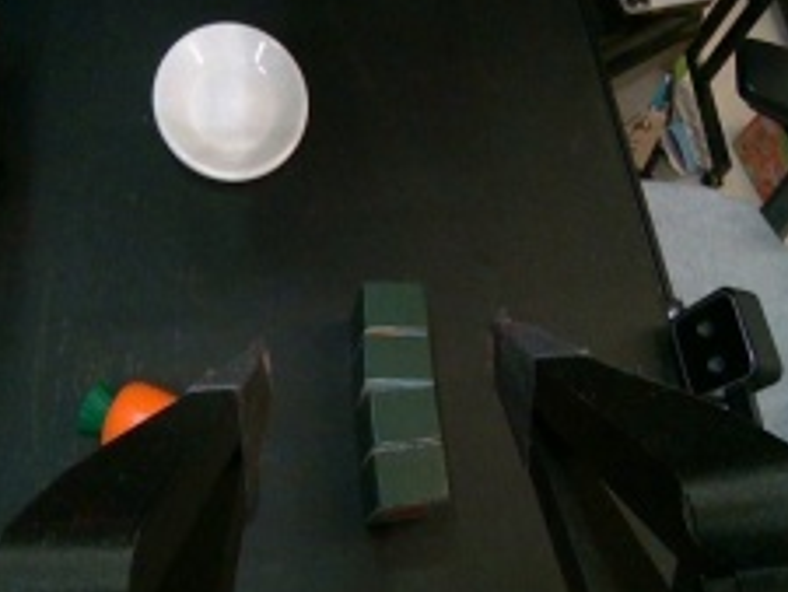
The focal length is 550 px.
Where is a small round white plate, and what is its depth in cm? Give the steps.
Position in the image: (229, 99)
Edges: (155, 103), (306, 103)
Size in the image = 306 - 155 = 151 px
Actual size ≈ 9.5 cm
Distance = focal length · actual size / size in the image = 550 · 9.5 / 151 = 34.6 cm
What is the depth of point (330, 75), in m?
0.389
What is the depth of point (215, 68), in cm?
36.5
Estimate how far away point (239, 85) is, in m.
0.366
